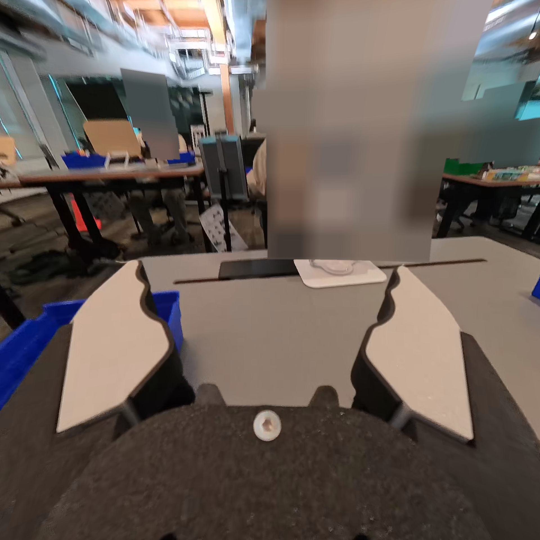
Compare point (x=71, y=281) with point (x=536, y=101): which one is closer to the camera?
point (x=71, y=281)
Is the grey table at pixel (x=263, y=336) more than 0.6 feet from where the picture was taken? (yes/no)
yes
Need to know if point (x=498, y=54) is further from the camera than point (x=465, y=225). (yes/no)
yes
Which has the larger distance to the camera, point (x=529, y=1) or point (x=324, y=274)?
point (x=529, y=1)
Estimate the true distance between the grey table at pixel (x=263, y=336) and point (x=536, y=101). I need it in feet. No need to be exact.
25
